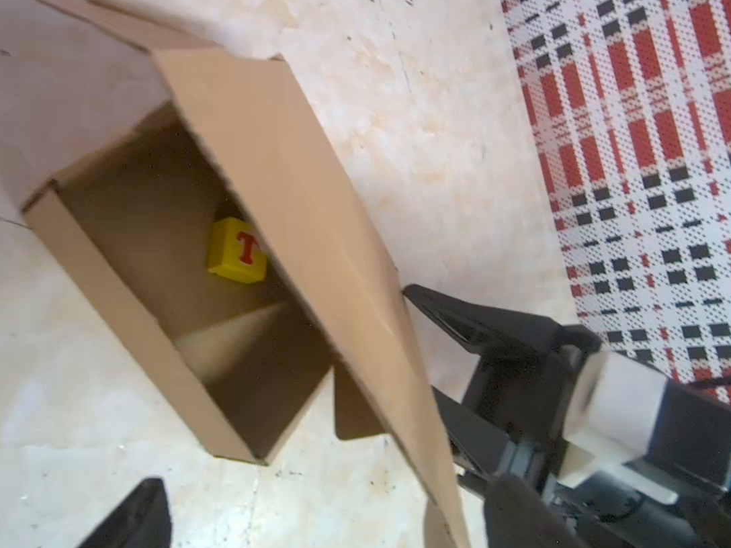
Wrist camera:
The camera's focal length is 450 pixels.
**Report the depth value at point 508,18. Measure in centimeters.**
Approximately 79 cm

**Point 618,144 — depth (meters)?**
Approximately 0.73 m

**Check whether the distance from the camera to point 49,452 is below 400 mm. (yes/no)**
Yes

